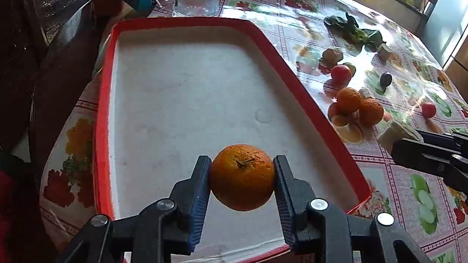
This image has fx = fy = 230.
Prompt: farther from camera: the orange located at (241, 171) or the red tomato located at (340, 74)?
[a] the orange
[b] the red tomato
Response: b

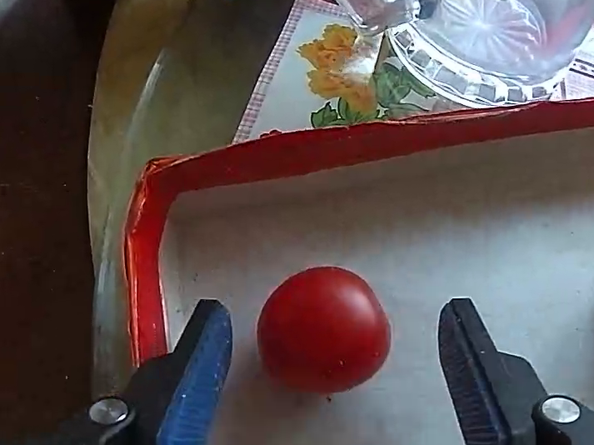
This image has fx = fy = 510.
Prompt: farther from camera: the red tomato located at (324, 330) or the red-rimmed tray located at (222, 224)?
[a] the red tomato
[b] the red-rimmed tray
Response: b

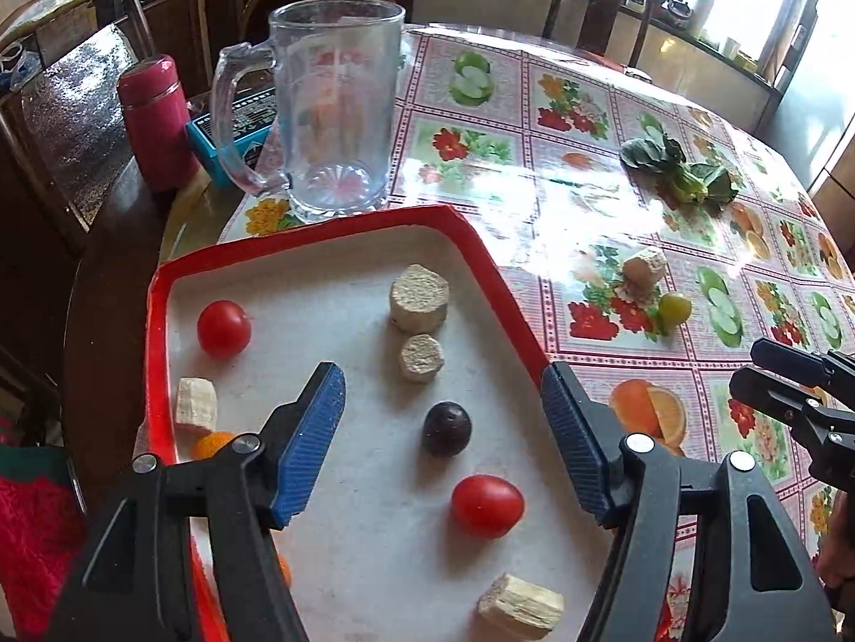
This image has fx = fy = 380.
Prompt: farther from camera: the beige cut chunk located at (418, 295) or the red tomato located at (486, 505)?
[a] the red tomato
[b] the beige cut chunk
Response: b

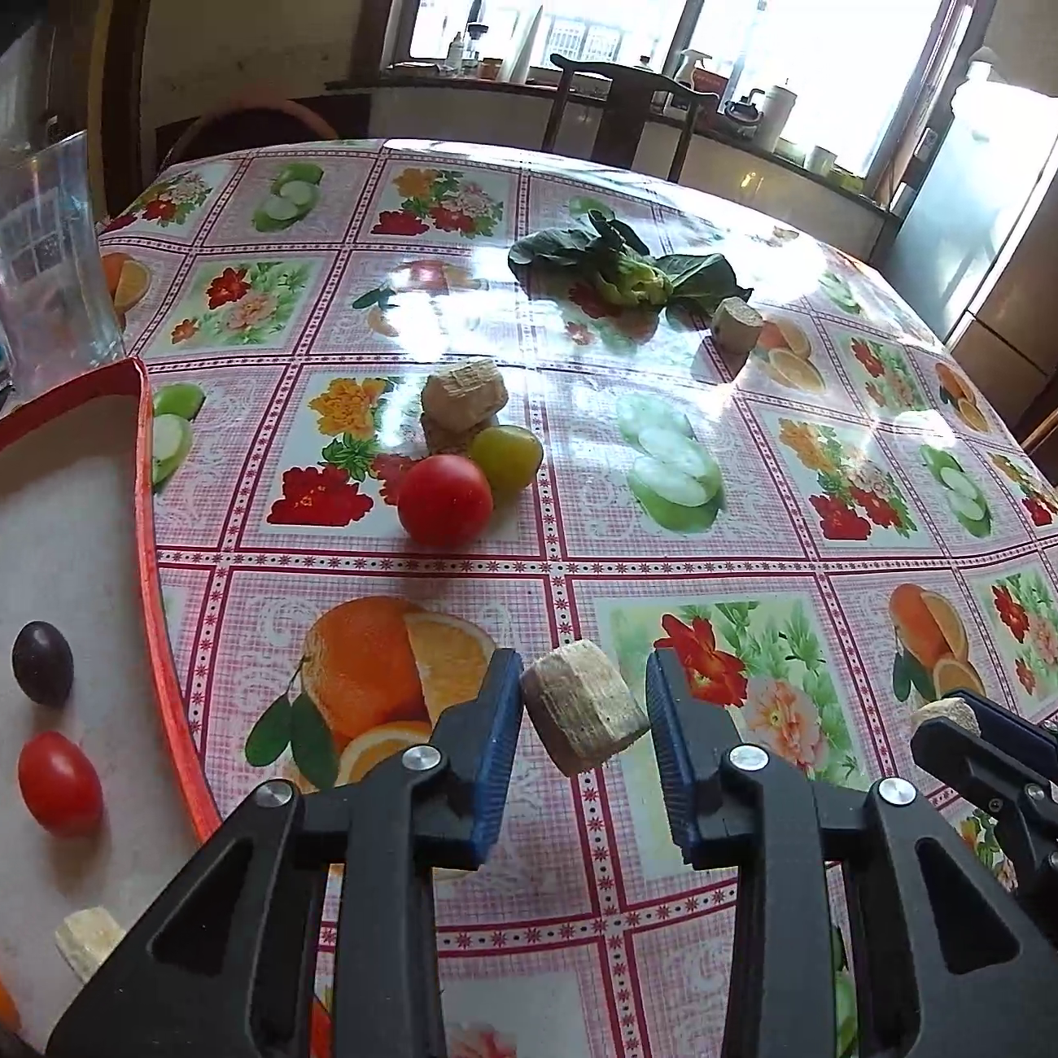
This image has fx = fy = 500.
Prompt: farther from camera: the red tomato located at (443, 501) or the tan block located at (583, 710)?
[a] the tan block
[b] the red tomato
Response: b

